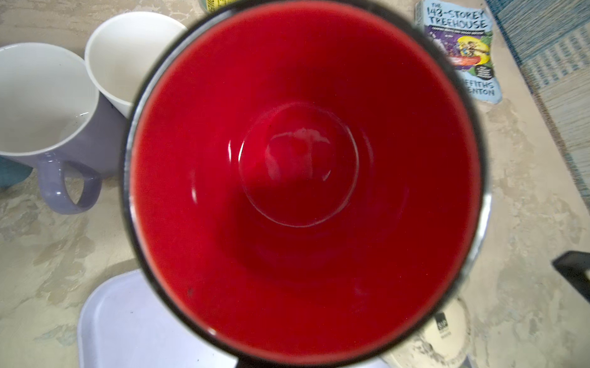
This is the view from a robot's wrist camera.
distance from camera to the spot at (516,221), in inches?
14.2 in

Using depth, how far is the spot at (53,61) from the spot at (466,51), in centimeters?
56.3 cm

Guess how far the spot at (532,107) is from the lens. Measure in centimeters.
44.4 cm

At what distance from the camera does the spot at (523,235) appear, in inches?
14.1 in

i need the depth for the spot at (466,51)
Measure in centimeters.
38.4 cm

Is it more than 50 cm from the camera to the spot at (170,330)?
no

